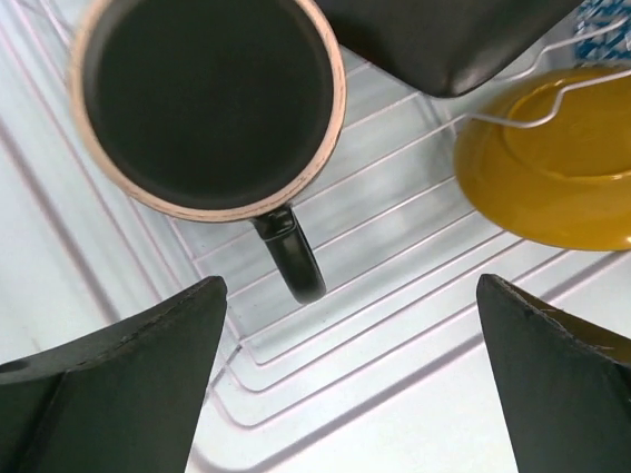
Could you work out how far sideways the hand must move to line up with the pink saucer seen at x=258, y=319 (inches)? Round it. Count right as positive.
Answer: No pink saucer in this image
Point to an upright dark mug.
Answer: x=207, y=85
